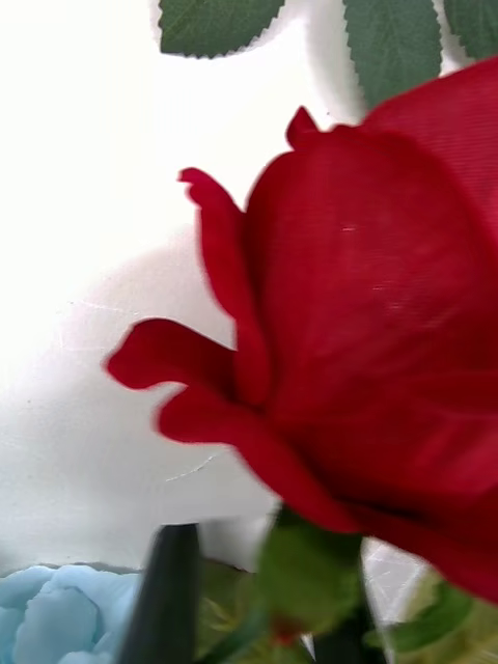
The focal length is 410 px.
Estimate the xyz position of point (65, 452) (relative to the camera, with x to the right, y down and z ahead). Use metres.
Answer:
(-0.047, 0.032, 0.107)

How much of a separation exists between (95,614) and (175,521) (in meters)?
0.032

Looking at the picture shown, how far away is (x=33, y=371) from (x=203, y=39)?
99mm

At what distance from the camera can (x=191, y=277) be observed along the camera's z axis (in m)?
0.110

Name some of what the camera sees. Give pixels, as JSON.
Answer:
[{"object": "red flower", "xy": [363, 343]}]

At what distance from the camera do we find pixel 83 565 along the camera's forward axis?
10.8cm

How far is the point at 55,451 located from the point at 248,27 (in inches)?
4.90

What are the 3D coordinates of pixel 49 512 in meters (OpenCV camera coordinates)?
(-0.051, 0.047, 0.107)

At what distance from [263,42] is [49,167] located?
68 mm

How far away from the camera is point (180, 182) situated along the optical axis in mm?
110

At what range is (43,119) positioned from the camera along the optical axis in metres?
0.106

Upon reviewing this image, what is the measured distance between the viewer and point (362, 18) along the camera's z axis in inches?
4.43

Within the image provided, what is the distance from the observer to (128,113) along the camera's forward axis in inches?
4.26

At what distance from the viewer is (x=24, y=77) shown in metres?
0.105

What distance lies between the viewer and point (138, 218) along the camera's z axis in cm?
10.9
